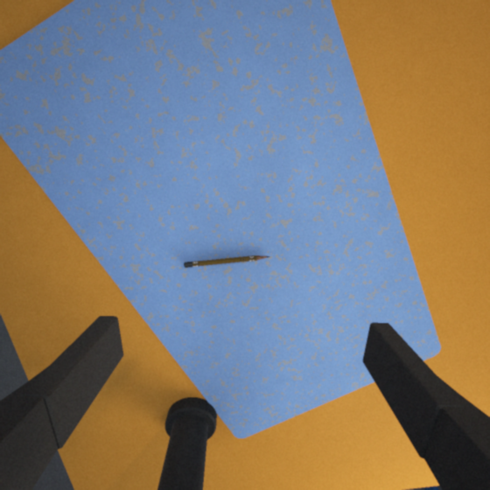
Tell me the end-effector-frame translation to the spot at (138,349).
17.6 centimetres left; 21.6 centimetres down; 24.2 centimetres forward
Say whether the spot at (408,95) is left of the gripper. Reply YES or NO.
NO
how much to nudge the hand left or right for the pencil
3.3 centimetres left
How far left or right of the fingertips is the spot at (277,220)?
4.5 centimetres right
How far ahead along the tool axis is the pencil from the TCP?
24.1 centimetres
